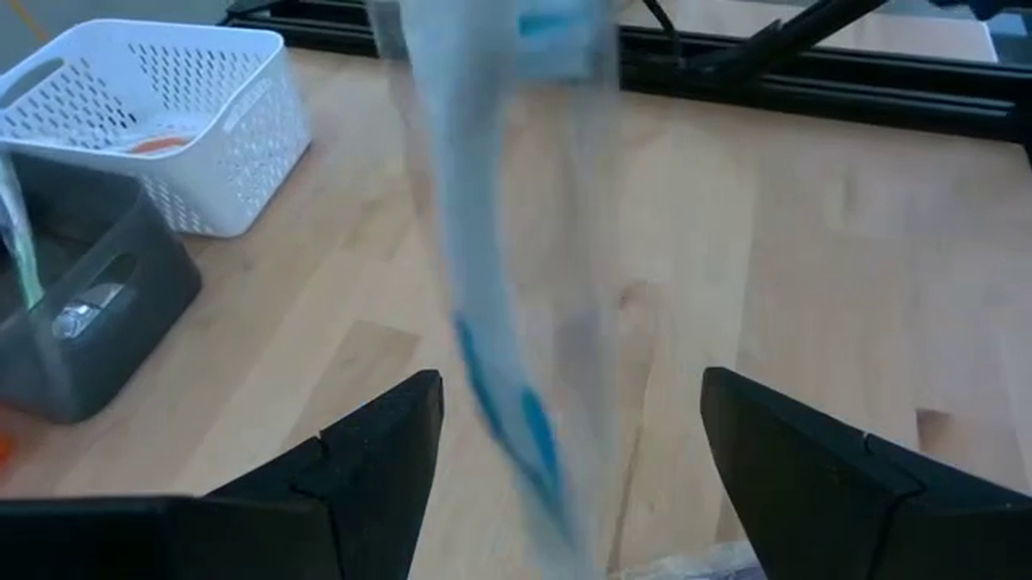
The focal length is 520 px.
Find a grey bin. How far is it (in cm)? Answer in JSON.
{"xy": [120, 274], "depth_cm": 29.5}
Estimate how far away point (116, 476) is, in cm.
28.8
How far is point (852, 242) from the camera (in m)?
0.347
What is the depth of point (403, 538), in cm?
8.3
